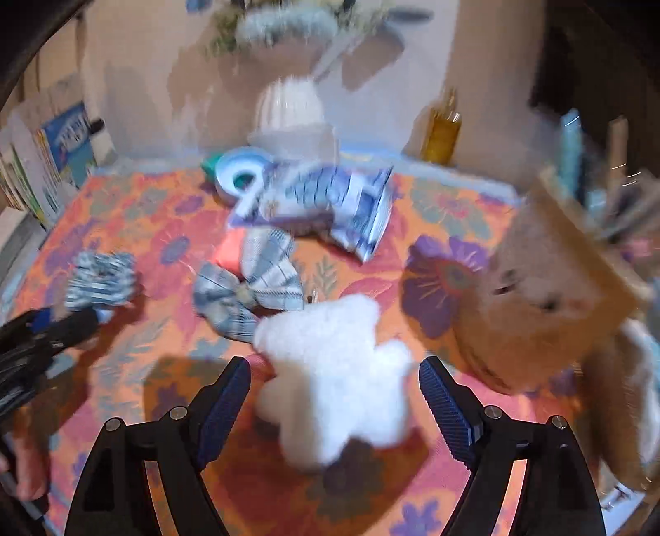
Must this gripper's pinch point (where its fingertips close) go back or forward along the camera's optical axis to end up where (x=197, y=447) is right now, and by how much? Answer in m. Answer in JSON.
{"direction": "back", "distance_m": 0.073}

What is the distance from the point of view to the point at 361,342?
134mm

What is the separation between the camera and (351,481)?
10.6 centimetres

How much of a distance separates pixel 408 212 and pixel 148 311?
9.94 inches

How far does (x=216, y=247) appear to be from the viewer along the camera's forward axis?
202 mm

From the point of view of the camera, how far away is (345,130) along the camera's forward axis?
1.108 ft

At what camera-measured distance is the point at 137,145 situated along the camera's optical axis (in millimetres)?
338

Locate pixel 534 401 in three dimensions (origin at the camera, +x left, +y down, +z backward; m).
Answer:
(-0.144, 0.078, -0.127)

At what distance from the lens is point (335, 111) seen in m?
0.31

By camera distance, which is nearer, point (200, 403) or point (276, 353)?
point (200, 403)

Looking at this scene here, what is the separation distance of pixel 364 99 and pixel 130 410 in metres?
0.44

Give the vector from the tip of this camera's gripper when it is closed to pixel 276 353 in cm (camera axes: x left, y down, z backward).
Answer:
(3.2, -0.3, -0.5)

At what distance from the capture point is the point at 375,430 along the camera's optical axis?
4.71 inches

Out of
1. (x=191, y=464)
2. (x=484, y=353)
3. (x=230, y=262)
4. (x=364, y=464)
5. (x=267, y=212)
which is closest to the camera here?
(x=191, y=464)

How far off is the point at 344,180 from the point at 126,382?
0.718 ft

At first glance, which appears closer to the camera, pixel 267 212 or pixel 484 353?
pixel 484 353

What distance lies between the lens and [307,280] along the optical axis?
0.606ft

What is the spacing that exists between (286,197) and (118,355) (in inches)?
7.10

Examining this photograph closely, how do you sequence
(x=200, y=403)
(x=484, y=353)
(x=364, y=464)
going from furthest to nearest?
1. (x=484, y=353)
2. (x=364, y=464)
3. (x=200, y=403)

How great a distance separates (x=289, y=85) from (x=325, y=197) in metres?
0.16

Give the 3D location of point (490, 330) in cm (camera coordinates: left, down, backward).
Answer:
(-9.0, 2.2, -12.4)

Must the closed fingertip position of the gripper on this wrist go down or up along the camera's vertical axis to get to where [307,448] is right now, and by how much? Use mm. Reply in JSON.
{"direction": "down", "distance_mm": 42}

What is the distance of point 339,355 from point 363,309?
0.03m

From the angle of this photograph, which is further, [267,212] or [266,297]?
[267,212]

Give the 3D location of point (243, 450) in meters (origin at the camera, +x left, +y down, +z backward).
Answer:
(0.049, 0.086, -0.113)

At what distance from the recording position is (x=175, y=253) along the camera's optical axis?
198 millimetres

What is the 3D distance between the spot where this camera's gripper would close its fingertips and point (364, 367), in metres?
0.02
